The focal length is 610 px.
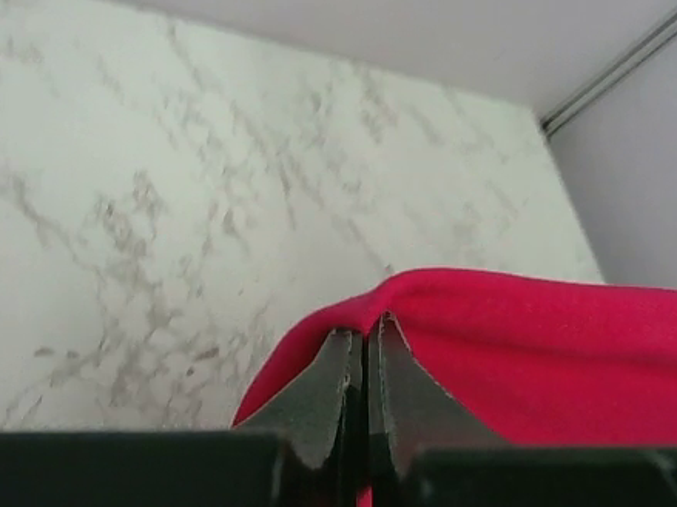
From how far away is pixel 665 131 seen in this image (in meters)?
0.889

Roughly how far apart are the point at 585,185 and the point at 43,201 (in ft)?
2.713

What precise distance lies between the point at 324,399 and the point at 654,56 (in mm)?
1008

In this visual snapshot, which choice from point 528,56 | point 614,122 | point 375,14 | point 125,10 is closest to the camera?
point 125,10

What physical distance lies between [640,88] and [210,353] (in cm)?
79.0

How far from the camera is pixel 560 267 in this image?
847mm

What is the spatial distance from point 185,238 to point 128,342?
0.116m

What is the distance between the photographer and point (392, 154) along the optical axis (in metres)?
0.774

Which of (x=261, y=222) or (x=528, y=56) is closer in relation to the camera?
(x=261, y=222)

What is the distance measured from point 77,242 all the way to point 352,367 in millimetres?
467

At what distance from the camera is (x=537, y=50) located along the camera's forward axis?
0.880 m

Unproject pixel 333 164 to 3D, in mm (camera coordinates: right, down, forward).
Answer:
(-5, -105, 713)

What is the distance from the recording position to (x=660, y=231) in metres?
0.889

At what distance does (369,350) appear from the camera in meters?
0.119

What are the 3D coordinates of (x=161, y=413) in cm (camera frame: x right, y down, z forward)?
(-14.0, 12.7, 48.7)

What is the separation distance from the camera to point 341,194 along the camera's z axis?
0.696 m

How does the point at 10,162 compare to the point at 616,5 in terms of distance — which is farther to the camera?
the point at 616,5

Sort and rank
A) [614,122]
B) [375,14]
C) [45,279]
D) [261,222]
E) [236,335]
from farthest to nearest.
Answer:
1. [614,122]
2. [375,14]
3. [261,222]
4. [236,335]
5. [45,279]

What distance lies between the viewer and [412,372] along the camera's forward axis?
105 millimetres

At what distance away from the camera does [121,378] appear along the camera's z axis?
48.4 centimetres

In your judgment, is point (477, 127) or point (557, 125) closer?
point (477, 127)

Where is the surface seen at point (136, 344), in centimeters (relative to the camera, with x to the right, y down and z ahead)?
(-16.4, 7.4, 50.3)

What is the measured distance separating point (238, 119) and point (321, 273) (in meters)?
0.196
